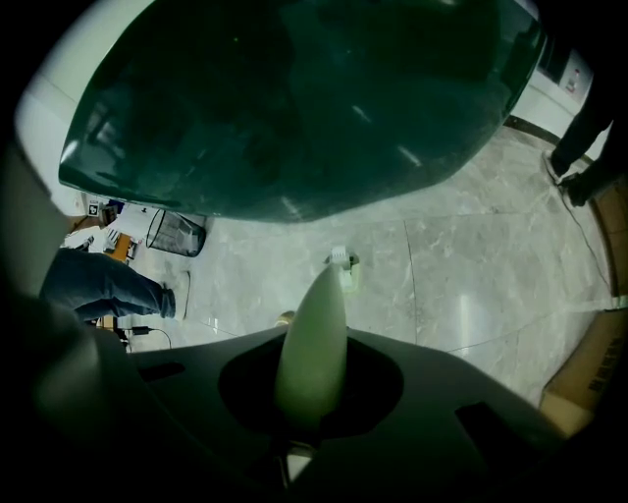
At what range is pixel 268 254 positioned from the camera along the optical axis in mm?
549

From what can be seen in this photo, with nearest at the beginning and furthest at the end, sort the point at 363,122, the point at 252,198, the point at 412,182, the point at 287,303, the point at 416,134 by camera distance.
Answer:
the point at 363,122 → the point at 416,134 → the point at 252,198 → the point at 412,182 → the point at 287,303

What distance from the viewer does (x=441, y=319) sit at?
0.31 meters

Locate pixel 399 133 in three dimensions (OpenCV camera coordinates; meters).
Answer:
(0.138, -0.192, 0.186)

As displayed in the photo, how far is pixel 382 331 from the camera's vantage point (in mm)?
360

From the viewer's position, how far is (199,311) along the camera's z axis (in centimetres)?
59.8

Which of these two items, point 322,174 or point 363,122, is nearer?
point 363,122

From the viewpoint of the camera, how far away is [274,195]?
30.7 cm

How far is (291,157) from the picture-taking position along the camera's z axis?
0.21 metres

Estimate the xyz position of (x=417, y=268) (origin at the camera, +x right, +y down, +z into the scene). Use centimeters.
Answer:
(29.3, 5.4, 37.5)

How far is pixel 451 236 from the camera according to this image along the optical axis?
360mm

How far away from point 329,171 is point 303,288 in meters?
0.35

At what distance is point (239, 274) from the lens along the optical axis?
0.57 m

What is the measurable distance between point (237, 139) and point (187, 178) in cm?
11.6

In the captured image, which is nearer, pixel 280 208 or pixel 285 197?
pixel 285 197

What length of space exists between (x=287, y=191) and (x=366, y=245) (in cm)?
28.3

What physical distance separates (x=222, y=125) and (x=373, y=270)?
1.489ft
